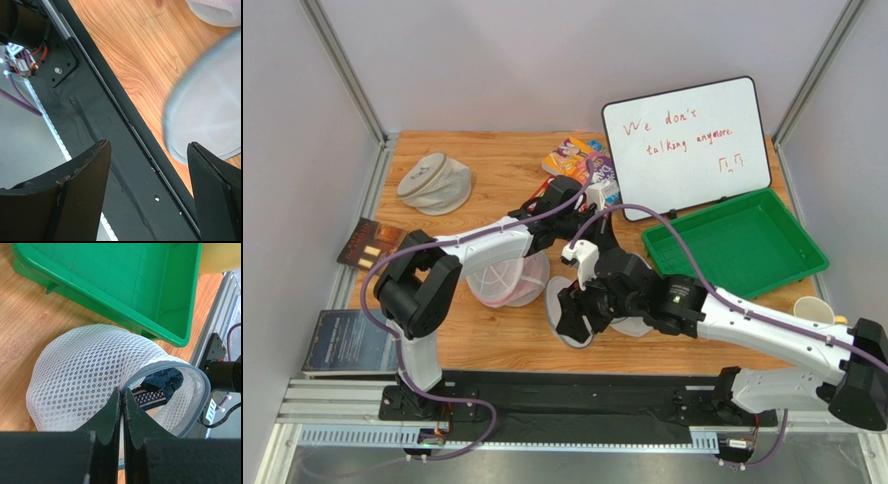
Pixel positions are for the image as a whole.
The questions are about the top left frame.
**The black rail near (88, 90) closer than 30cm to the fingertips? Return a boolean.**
True

